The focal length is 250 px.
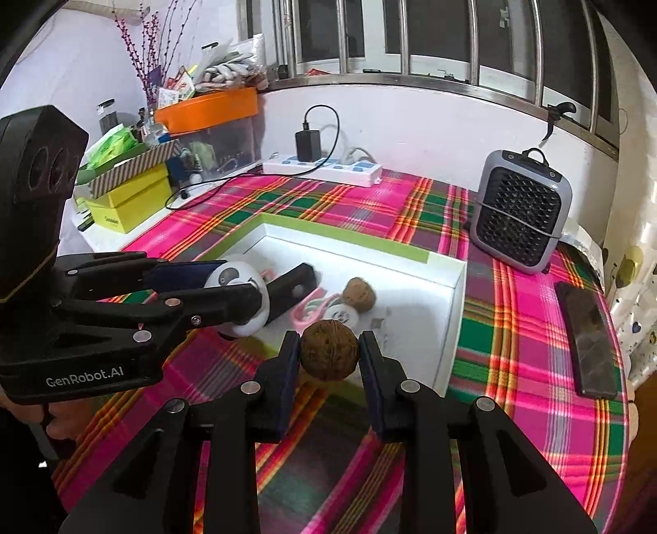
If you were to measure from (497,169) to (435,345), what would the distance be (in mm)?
206

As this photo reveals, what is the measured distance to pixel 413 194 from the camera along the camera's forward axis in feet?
1.367

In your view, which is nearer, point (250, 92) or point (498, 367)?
point (498, 367)

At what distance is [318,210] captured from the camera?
1.220ft

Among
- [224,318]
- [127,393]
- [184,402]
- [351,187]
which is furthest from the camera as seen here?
[351,187]

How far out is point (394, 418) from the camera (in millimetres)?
68

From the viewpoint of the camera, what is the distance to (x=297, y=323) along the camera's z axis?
19.4cm

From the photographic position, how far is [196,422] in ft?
0.205

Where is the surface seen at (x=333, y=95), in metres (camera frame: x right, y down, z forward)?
(0.014, -0.403, 0.463)

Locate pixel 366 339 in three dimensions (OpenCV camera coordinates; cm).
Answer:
(1.8, 2.9, 11.2)

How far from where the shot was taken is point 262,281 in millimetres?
144

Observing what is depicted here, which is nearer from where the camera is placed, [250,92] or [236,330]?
[236,330]

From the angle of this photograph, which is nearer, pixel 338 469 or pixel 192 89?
pixel 338 469

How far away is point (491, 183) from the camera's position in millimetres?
232

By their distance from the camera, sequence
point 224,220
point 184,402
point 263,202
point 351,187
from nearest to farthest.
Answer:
point 184,402, point 224,220, point 263,202, point 351,187

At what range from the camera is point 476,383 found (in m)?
0.160

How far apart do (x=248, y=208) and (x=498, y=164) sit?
368mm

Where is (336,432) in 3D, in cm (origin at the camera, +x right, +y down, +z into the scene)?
(0.6, 10.5, 14.5)

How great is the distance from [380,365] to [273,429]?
47 millimetres

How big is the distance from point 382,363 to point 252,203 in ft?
1.251

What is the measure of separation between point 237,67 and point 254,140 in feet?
0.798

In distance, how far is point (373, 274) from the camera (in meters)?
0.257

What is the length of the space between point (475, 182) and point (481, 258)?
259 millimetres
